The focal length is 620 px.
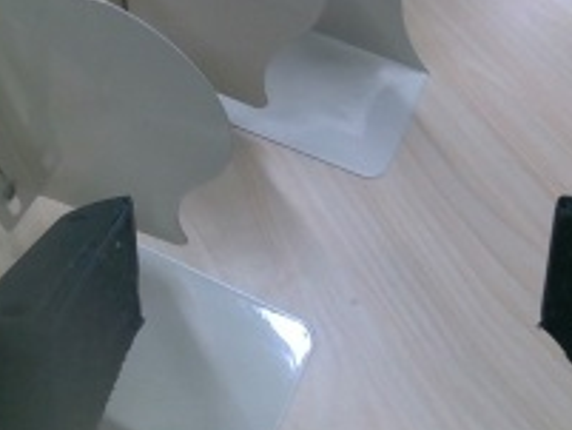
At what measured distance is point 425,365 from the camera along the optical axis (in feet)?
0.911

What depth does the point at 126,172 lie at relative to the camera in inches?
9.19

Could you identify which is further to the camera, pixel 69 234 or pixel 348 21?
pixel 348 21

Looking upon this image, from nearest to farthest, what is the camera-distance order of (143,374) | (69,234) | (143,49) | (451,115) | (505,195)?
(69,234) → (143,49) → (143,374) → (505,195) → (451,115)

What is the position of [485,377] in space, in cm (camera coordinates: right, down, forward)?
(8.8, 7.2, 27.6)

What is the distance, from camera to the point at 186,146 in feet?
0.686

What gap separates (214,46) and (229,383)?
0.502 ft

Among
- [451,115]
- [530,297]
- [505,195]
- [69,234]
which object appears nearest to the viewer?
[69,234]

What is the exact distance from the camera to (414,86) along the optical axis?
35.8 cm

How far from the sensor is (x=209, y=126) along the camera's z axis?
19.6 centimetres

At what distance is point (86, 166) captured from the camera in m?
0.240

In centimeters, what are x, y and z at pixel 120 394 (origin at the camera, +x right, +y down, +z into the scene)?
(-7.1, 7.7, 26.6)

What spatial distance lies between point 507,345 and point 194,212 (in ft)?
0.530

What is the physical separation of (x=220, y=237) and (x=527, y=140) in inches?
7.01

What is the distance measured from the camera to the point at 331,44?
1.222ft

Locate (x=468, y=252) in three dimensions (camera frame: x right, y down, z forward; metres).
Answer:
(0.090, 0.018, 0.306)

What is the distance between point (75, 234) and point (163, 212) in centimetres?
16.5

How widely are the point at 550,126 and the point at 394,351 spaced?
165 mm

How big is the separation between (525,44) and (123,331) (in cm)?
35.6

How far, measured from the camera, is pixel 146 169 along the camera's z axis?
22.8 cm

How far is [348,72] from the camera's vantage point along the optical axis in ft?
1.185

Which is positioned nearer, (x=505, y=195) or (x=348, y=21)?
(x=505, y=195)

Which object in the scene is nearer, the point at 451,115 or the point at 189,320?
the point at 189,320
